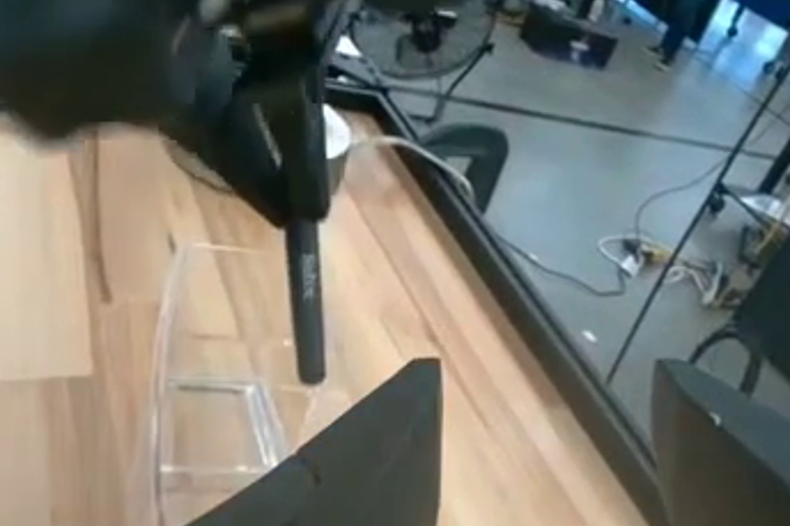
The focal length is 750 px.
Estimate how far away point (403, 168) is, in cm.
60.8
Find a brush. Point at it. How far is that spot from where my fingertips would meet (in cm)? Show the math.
Where the fingertips would meet: at (555, 391), depth ≈ 10.9 cm
Brush: at (306, 295), depth ≈ 27.8 cm
Forward = object depth - fingertip depth = 27.8 - 10.9 = 16.9 cm
Right of the fingertips ≈ -7.6 cm
Down from the fingertips ≈ -0.7 cm
Straight-line distance = √(forward² + right² + down²) = √(16.9² + (-7.6)² + (-0.7)²) = 18.5 cm
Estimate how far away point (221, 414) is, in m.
0.344
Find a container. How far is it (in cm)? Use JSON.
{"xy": [214, 398], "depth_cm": 35.0}
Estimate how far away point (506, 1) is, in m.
4.109
